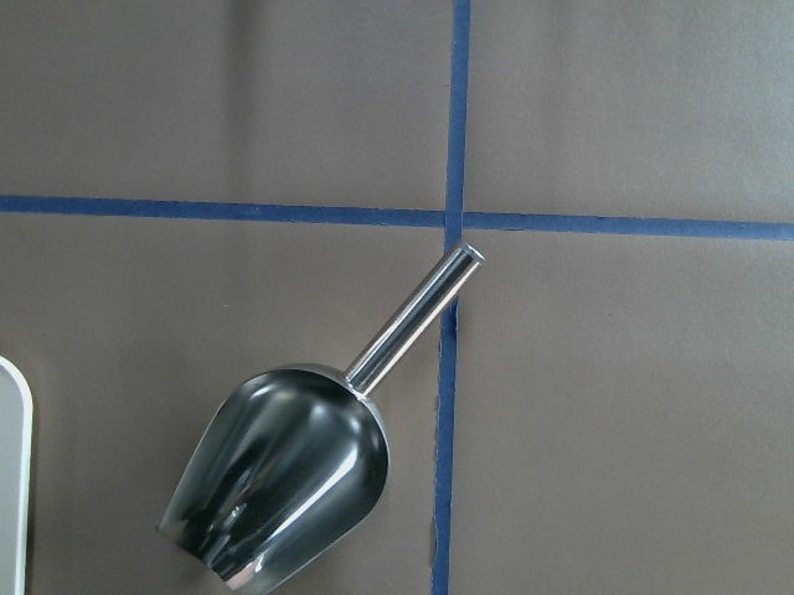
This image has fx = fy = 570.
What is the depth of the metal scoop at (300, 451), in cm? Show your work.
Actual span ≈ 22.9 cm
Edges: (206, 564), (473, 247)
Span in pixels = √((473 − 206)² + (564 − 247)²) = 414 px
Depth = focal length × actual span / span in pixels = 570 × 22.9 / 414 = 31.5 cm
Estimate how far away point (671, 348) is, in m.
0.352
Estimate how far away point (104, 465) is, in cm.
34.7
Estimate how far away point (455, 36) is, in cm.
35.2
